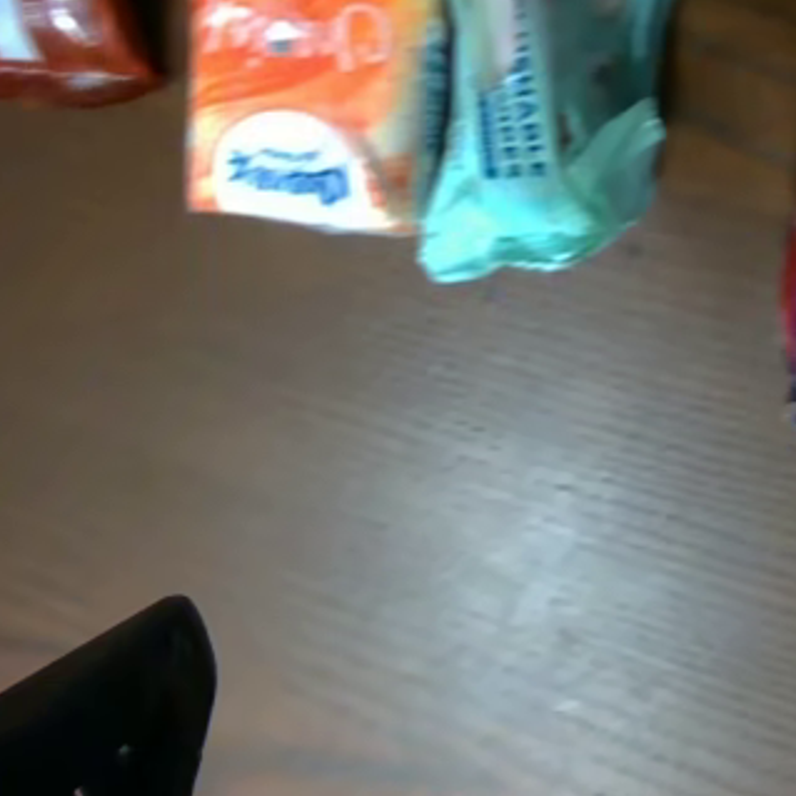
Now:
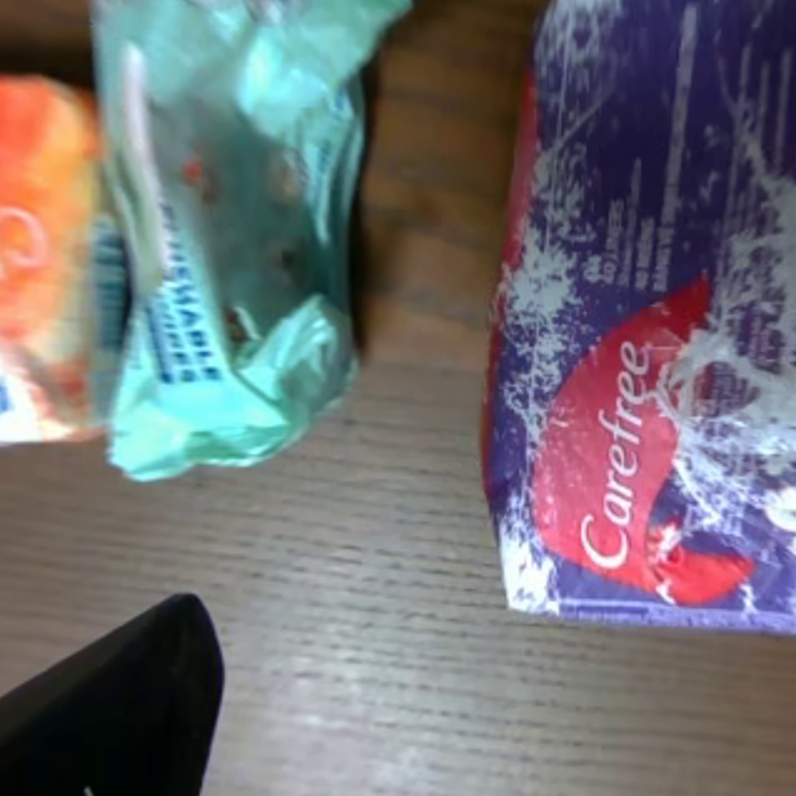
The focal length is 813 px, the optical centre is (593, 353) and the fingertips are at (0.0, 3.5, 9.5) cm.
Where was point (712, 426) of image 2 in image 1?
out of view
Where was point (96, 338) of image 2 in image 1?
[420, 139]
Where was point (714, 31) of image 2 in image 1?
out of view
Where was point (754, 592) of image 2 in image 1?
out of view
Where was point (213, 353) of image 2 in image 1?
[543, 147]
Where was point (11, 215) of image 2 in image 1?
[362, 12]
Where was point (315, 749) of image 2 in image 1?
[566, 558]
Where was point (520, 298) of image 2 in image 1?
out of view
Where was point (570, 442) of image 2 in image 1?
out of view
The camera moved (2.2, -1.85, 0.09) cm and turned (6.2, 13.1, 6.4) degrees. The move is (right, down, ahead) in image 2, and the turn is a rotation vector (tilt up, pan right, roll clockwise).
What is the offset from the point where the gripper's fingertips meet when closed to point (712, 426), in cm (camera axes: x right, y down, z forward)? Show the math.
Same point in image 1: out of view, so can't triangulate
Estimated depth ≈ 14.1 cm
Right of the camera = (x − centre x) × depth ÷ focal length = (712 − 593) × 14.1 ÷ 813 = 2.1 cm
Down from the camera = (y − centre y) × depth ÷ focal length = (426 − 353) × 14.1 ÷ 813 = 1.3 cm
Offset = (right, down, depth) − fingertips = (2.1, 1.3, 14.1) − (0.0, 3.5, 9.5) = (2.1, -2.2, 4.6) cm
Between the fingers? no
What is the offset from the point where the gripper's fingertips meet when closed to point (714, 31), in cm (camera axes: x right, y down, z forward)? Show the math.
Same point in image 1: out of view, so can't triangulate
Estimated depth ≈ 13.8 cm
Right of the camera = (x − centre x) × depth ÷ focal length = (714 − 593) × 13.8 ÷ 813 = 2.1 cm
Down from the camera = (y − centre y) × depth ÷ focal length = (31 − 353) × 13.8 ÷ 813 = -5.5 cm
Offset = (right, down, depth) − fingertips = (2.1, -5.5, 13.8) − (0.0, 3.5, 9.5) = (2.1, -9.0, 4.3) cm
Between the fingers? no
